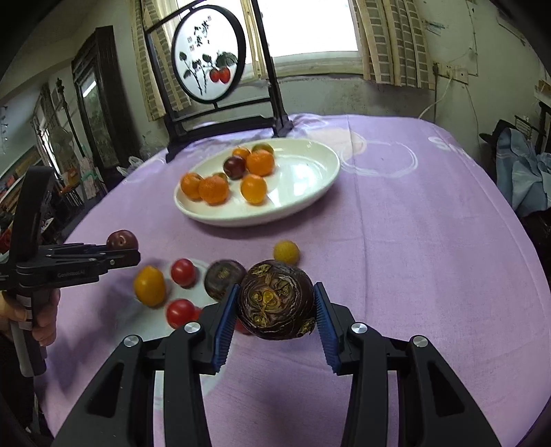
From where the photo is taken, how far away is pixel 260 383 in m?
0.128

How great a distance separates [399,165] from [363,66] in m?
0.735

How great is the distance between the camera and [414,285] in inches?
6.19

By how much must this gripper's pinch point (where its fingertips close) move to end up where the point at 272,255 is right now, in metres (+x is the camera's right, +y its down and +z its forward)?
(-0.005, -0.014, 0.091)

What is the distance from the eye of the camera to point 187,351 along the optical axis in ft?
0.198

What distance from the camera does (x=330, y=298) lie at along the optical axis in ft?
0.566

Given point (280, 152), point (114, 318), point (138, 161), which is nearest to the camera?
point (114, 318)

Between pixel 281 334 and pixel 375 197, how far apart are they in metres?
0.225

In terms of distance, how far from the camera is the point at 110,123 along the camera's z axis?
3.411 ft

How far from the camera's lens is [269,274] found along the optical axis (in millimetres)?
110

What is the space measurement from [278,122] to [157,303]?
0.445 metres

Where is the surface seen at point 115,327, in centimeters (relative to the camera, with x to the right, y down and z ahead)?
(-18.7, 10.8, 17.6)

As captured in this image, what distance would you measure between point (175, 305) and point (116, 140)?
1672 mm

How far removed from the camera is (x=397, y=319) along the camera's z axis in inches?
5.58

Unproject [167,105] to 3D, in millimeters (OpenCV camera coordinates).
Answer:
(-333, -391, 495)

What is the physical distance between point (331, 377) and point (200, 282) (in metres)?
0.156

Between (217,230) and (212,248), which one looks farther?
(217,230)

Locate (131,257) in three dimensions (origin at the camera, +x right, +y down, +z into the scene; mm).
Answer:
(-156, 25, 188)

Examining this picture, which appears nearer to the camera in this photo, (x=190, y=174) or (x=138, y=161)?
(x=190, y=174)

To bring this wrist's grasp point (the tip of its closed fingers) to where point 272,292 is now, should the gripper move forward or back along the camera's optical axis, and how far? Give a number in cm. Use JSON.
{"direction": "back", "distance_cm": 2.5}

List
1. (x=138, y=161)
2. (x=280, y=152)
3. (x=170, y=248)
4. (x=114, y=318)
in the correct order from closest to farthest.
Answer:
(x=114, y=318) → (x=170, y=248) → (x=280, y=152) → (x=138, y=161)

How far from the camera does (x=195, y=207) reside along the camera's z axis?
0.299m

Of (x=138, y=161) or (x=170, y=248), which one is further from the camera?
(x=138, y=161)

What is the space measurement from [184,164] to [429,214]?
1.680 ft

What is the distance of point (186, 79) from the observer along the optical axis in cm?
45.7

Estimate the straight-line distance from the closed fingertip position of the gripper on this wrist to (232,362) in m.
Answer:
0.076

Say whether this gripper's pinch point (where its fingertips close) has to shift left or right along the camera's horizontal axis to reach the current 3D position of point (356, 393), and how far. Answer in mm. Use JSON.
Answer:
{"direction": "right", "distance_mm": 22}
